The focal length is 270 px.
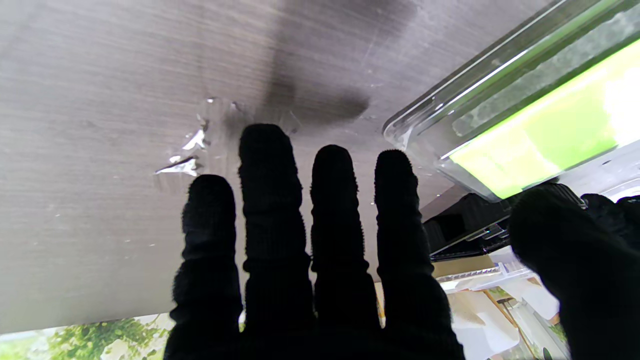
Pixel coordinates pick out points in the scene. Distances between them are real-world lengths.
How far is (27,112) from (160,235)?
0.131 metres

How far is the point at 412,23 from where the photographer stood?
10.5 centimetres

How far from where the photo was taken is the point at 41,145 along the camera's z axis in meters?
0.115

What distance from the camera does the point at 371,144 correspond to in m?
0.168

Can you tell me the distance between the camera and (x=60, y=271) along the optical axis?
0.228 meters

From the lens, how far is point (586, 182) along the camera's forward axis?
339 millimetres

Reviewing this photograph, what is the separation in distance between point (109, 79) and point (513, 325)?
96.2 centimetres

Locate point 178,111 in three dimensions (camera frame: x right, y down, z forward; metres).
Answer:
(-0.063, -0.028, 0.116)

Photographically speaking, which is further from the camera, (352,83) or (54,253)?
(54,253)

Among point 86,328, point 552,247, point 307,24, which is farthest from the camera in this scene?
point 86,328

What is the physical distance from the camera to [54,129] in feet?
0.359

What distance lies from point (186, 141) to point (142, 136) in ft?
0.058

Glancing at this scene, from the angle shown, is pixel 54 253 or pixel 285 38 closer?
pixel 285 38

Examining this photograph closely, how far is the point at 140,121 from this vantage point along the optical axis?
0.116 m

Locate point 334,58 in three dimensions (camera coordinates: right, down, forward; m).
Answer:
(0.003, -0.048, 0.111)

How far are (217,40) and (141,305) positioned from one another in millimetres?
426

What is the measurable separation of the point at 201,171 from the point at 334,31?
0.345 feet

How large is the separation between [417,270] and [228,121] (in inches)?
4.09

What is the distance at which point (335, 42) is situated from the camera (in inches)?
4.11

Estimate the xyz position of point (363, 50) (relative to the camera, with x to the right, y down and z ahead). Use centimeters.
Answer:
(1.5, -5.1, 11.0)

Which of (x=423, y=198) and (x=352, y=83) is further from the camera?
(x=423, y=198)

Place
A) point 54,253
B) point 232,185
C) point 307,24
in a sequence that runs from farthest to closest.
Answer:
point 54,253
point 232,185
point 307,24

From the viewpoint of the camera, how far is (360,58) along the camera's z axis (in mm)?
113
